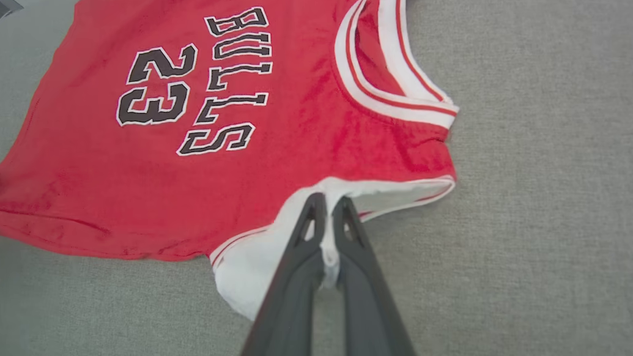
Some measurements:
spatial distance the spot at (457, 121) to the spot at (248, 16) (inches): 8.5
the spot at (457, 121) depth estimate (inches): 8.2
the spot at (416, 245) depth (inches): 7.4
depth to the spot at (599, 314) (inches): 6.1
